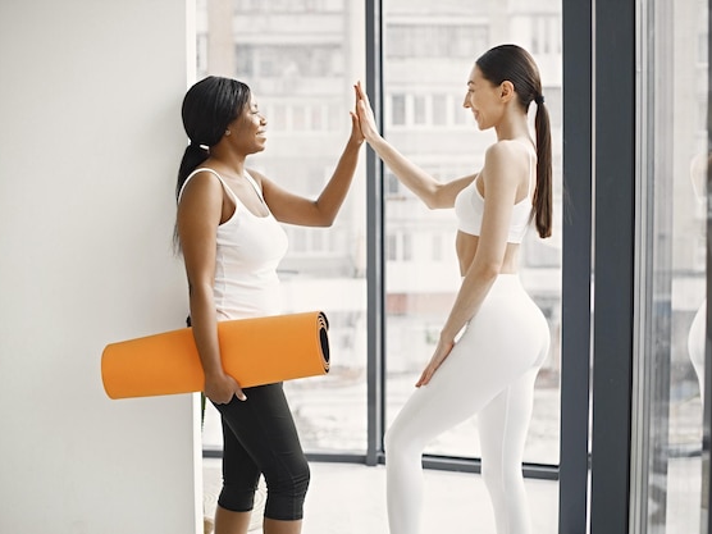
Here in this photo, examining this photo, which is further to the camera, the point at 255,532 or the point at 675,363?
the point at 255,532

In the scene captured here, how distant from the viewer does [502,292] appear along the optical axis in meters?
2.40

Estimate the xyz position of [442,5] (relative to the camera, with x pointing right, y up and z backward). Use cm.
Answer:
(35, 107, -364)

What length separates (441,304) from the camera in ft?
12.5

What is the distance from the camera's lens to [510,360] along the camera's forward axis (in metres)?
2.35

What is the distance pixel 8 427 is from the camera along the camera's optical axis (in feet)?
8.36

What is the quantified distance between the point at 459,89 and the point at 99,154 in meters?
1.71

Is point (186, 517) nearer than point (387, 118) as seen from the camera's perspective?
Yes

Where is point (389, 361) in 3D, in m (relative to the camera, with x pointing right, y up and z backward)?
(0.15, -0.41, -3.89)

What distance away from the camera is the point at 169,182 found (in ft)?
8.06

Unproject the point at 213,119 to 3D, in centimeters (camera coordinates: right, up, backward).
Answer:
(-37, 38, -231)

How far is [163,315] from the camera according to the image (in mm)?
2486

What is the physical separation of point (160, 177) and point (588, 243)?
123 centimetres

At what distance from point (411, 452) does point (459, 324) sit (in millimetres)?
364

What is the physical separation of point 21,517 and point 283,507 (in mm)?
812

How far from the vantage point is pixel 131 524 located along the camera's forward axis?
2.54 metres

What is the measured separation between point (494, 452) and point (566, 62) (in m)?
1.11

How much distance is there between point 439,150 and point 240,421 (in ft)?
5.90

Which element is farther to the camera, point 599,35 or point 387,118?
point 387,118

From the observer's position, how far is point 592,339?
96.7 inches

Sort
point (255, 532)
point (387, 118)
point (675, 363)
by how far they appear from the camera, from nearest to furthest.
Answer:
point (675, 363)
point (255, 532)
point (387, 118)

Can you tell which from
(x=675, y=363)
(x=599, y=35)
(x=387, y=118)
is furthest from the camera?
(x=387, y=118)

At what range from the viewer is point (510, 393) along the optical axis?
2441mm
